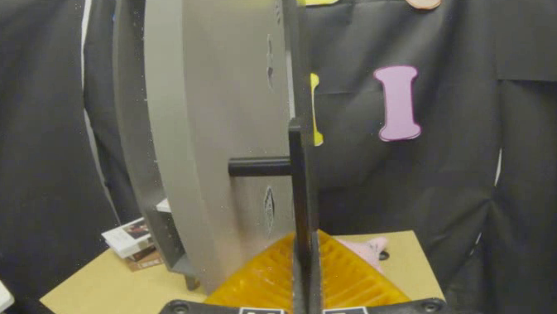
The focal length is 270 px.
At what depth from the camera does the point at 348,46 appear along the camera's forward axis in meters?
0.854

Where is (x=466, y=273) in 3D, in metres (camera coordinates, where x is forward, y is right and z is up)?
(0.942, 0.894, -0.705)

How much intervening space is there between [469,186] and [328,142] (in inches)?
24.55

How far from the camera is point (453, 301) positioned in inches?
38.05

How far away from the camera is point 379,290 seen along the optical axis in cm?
8.7

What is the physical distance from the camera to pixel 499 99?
2.378ft

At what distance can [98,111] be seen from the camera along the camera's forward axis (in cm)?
97.2

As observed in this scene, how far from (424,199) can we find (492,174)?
1.032 feet

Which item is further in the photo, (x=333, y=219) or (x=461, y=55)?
(x=333, y=219)

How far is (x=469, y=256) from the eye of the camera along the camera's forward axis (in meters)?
0.933

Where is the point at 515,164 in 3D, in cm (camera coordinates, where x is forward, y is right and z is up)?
(69.6, 87.2, -6.5)

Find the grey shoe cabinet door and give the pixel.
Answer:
(210,102)

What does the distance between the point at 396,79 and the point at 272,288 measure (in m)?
0.917

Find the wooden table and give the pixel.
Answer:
(111, 297)

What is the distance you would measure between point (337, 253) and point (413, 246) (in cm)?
82.0

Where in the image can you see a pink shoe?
(373,249)

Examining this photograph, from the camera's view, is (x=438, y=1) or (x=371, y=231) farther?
(x=371, y=231)

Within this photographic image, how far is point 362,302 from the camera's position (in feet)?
0.267

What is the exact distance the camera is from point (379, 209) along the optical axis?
100.2 centimetres
